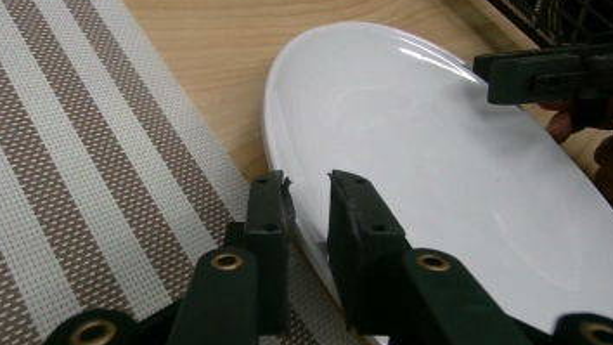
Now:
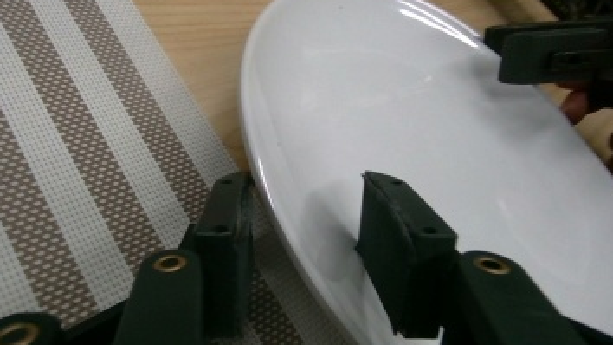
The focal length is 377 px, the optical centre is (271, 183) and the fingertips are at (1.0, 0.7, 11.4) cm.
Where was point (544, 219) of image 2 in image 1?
[538, 230]
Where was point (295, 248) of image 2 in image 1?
[312, 250]
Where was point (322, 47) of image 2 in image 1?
[328, 83]
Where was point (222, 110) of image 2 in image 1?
[240, 144]
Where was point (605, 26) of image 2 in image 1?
[578, 52]
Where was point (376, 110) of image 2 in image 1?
[377, 135]
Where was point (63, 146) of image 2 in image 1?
[91, 163]
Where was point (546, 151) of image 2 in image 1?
[534, 166]
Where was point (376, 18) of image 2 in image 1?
[376, 53]
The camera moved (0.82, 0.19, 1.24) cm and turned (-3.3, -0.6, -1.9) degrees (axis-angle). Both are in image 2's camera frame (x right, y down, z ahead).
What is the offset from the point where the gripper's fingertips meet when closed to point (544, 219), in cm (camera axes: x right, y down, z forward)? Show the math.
In image 1: (538, 230)
Lens distortion: small
Corrected for the turn = (538, 230) rotated by (3.3, 0.6, 1.9) degrees = (541, 217)
Shift in x = 541 - 544 = -3 px, too small to triangulate
Depth by eye ≈ 18.4 cm
Right of the camera ≈ 13.5 cm
Down from the camera ≈ 1.8 cm
Offset = (right, down, depth) - fingertips = (13.5, 1.8, 18.4) - (1.0, 0.7, 11.4) = (12.5, 1.1, 7.0) cm
If I closed now, would that point be between the fingertips? no
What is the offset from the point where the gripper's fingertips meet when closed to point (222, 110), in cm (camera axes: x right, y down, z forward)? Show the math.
In image 1: (240, 144)
Lens distortion: small
Corrected for the turn = (240, 144) rotated by (3.3, 0.6, 1.9) degrees = (245, 121)
Shift in x = 245 - 222 = 23 px
Pixels from centre = 245 - 271 = -26 px
Depth = (focal length * move right - pixels from centre * move ahead) / shift = (377 * 0.82 - (-26) * 1.24) / 23 = (309.14 - (-32.24)) / 23 = 341.38 / 23 = 14.8 cm
Right of the camera = (x - centre x) * depth / focal length = (222 - 271) * 14.8 / 377 = -1.9 cm
Down from the camera = (y - centre y) * depth / focal length = (110 - 183) * 14.8 / 377 = -2.9 cm
Offset = (right, down, depth) - fingertips = (-1.9, -2.9, 14.8) - (1.0, 0.7, 11.4) = (-2.9, -3.6, 3.4) cm
If I closed now, would that point be between the fingertips? no
